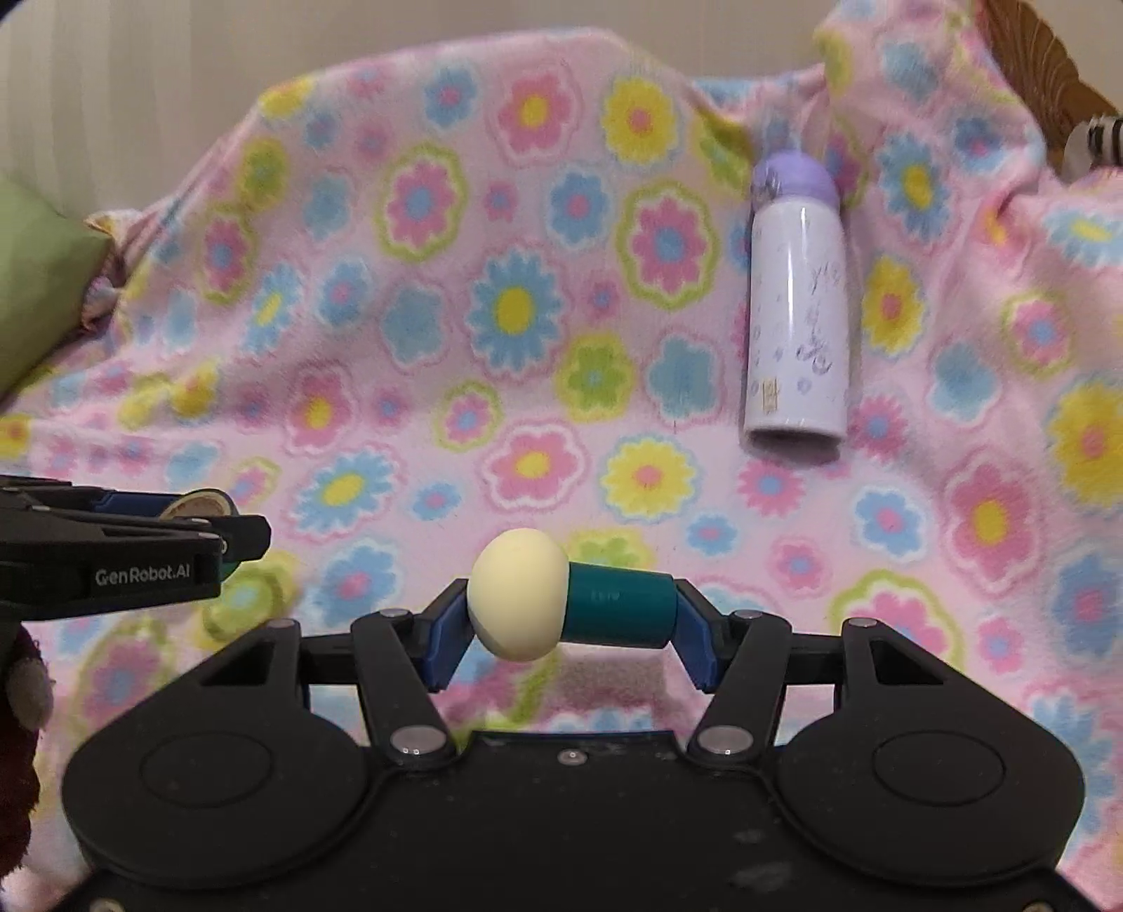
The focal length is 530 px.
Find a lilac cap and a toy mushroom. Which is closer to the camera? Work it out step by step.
Lilac cap: at (803, 177), depth ≈ 28.2 cm
Toy mushroom: at (561, 602), depth ≈ 12.0 cm
Depths: 12.0 < 28.2
Closer to the camera: toy mushroom
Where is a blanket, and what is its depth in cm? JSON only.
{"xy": [420, 350], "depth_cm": 33.2}
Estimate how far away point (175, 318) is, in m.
0.35
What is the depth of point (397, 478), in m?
0.30
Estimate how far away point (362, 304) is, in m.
0.32
